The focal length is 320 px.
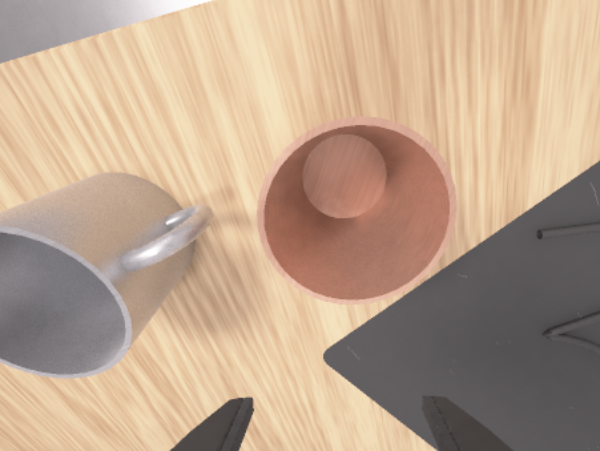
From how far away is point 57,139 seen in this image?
219mm

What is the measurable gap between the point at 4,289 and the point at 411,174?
0.23 meters

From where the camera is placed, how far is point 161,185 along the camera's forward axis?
0.23 meters

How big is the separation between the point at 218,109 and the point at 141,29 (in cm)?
5.2

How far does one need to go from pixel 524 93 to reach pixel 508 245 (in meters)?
0.10

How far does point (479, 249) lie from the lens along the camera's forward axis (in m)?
0.23

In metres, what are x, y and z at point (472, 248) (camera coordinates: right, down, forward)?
(0.130, 0.018, 0.227)

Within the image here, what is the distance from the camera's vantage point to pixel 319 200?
21.7 centimetres

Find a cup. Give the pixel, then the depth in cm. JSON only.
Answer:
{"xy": [357, 210], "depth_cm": 21.8}

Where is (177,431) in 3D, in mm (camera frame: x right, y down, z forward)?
(-126, 218, 325)

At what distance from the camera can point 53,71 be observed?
0.20 meters

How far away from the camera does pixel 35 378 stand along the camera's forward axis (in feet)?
0.99

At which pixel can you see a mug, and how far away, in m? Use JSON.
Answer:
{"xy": [53, 292], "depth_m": 0.213}

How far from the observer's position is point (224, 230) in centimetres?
23.5

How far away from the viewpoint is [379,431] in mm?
312
